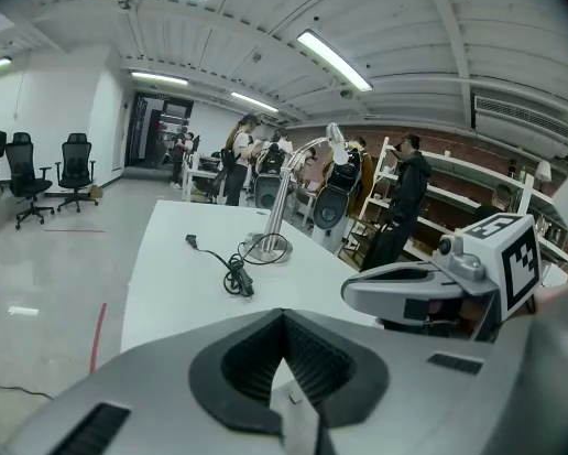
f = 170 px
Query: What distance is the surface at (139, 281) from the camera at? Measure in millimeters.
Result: 236 mm
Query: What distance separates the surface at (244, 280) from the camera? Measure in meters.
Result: 0.306 m
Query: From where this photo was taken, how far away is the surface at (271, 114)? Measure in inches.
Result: 166.4 in
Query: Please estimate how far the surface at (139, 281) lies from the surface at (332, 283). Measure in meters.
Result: 0.443 m
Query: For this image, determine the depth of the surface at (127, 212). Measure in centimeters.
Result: 198.7 cm
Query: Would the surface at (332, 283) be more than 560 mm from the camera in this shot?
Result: Nope
